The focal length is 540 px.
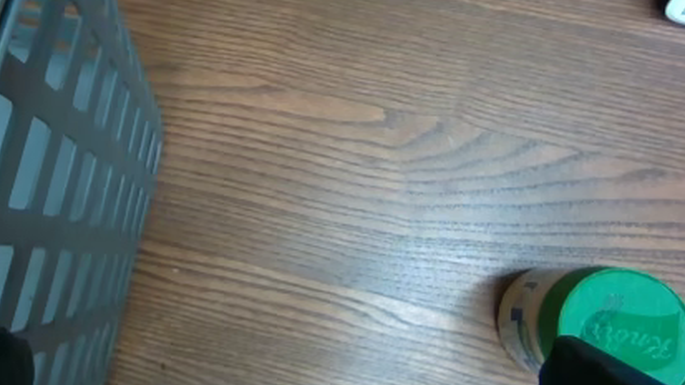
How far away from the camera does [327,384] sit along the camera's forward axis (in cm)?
34.4

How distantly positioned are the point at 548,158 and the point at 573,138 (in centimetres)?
2.2

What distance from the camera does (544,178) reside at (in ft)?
1.229

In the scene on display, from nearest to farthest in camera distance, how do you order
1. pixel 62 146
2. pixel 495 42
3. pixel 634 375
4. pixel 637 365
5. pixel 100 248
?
pixel 634 375 < pixel 62 146 < pixel 100 248 < pixel 637 365 < pixel 495 42

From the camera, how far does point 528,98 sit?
382 millimetres

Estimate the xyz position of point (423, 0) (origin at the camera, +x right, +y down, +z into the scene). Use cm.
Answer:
(5.7, -13.7, 38.8)

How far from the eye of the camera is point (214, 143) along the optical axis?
36.1 centimetres

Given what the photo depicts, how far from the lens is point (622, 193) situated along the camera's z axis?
37.7cm

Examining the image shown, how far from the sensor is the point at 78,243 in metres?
0.198

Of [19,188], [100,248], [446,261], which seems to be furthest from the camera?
[446,261]

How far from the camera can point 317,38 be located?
37.8 cm

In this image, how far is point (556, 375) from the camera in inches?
3.86

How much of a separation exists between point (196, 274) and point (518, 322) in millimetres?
196

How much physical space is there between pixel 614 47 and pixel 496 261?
0.173 m

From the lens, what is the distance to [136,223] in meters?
0.297

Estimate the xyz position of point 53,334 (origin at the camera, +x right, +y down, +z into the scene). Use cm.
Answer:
(-10.4, 5.2, 18.6)

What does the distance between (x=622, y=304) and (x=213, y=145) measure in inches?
9.94

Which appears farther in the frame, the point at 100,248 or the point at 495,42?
the point at 495,42

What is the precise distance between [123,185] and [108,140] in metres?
0.044

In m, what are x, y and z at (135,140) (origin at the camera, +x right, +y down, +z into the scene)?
(-0.102, -0.025, 0.254)

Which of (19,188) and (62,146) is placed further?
(62,146)

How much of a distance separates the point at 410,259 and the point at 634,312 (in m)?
0.127

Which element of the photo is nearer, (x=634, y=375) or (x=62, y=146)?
(x=634, y=375)
